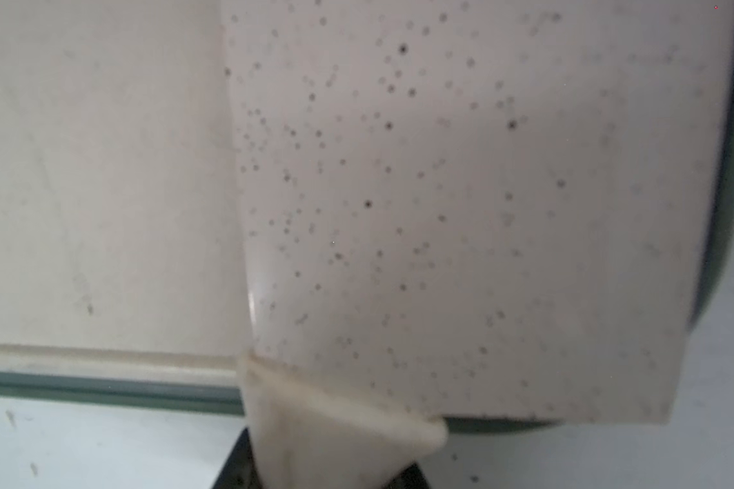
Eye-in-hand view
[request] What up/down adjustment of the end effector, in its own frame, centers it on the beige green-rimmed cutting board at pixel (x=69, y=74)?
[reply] The up/down offset of the beige green-rimmed cutting board at pixel (x=69, y=74) from the tool axis, in the gripper's own frame, is 0.072 m up.
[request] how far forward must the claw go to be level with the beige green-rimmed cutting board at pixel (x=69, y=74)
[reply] The beige green-rimmed cutting board at pixel (x=69, y=74): 0.021 m.
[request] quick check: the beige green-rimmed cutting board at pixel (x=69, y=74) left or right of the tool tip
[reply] For the beige green-rimmed cutting board at pixel (x=69, y=74), it's left.
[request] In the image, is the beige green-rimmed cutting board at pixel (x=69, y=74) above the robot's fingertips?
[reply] Yes.
